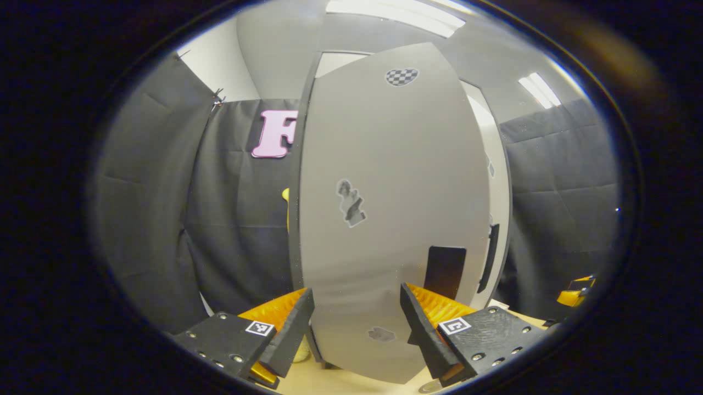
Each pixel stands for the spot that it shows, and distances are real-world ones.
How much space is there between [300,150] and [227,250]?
0.652m

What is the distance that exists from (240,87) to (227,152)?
143.1 cm

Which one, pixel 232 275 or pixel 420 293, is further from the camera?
pixel 232 275

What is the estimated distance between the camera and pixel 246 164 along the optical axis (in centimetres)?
69.9

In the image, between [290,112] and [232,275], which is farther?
[290,112]

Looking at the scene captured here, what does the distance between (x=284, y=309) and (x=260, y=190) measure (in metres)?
0.717

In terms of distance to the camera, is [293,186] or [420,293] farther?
[293,186]

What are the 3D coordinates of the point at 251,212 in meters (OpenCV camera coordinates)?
(-0.430, 0.056, 0.670)

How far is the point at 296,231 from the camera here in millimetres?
254

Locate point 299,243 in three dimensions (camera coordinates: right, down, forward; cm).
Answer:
(-7.9, 7.5, 25.2)

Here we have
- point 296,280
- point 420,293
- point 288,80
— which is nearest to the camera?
point 420,293

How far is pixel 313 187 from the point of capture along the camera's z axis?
0.790 ft

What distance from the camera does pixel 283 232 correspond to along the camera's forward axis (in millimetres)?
700

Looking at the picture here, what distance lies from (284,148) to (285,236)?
0.463 metres

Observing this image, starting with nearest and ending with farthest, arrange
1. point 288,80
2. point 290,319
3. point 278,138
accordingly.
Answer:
point 290,319 → point 278,138 → point 288,80

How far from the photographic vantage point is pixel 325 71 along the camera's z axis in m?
0.282

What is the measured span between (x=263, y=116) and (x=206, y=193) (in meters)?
0.539

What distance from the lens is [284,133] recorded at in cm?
77.8

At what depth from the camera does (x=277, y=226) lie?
69.8 cm

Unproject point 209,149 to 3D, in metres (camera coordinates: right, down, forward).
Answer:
(-0.706, -0.290, 0.629)

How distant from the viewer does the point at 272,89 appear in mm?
1770

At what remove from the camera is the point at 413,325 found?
0.082m

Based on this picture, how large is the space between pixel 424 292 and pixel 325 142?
233 mm
